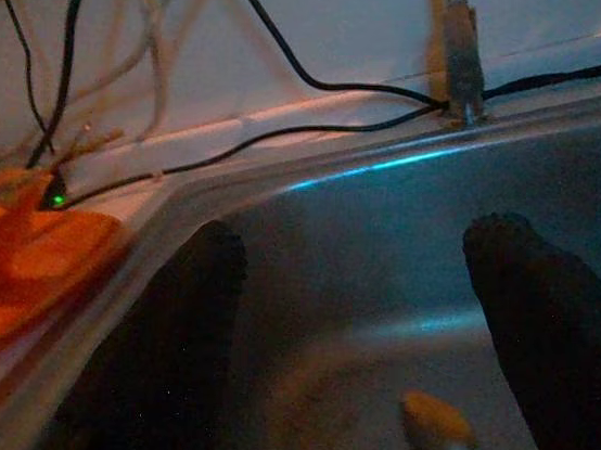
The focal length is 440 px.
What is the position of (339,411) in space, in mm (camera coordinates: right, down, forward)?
(31, 149, 350)

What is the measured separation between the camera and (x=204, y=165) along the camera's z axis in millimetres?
440

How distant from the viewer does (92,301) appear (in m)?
0.259

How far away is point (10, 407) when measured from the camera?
19.5 cm

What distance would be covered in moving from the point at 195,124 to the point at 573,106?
34.2 cm

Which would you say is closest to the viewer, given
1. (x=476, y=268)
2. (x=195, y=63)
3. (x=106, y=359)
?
(x=106, y=359)

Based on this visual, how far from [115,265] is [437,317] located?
26.3cm

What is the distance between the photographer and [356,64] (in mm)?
393

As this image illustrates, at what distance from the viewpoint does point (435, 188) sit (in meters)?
0.342

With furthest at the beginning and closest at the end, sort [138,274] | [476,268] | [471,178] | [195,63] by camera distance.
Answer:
[195,63], [471,178], [138,274], [476,268]

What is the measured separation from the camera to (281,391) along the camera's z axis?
1.172 feet

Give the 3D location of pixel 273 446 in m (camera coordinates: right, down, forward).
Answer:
(-0.020, 0.164, 0.327)

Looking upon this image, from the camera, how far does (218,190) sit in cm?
37.3

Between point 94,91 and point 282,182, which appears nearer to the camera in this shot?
point 282,182

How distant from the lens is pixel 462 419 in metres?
0.313

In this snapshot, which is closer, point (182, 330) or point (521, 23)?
point (182, 330)

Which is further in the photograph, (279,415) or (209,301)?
(279,415)

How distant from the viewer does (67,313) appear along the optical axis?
252 millimetres

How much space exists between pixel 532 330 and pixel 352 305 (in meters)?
0.313

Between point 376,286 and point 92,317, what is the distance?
0.728ft

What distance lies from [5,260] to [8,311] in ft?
0.153

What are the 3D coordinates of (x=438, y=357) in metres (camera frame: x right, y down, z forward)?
(0.117, 0.113, 0.367)

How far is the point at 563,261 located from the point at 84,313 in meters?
0.247
